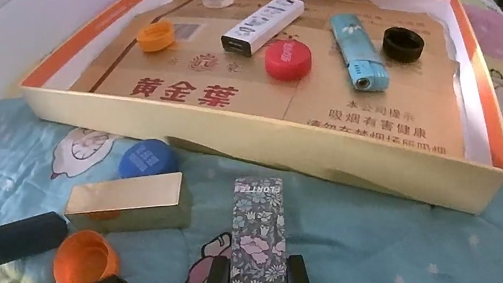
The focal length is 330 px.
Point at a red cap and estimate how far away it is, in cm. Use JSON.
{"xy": [288, 58], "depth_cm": 19.4}
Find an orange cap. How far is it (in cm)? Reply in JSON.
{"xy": [85, 259], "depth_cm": 13.5}
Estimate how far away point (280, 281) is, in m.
0.109
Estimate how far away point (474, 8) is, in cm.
28.4
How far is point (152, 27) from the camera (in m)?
0.238
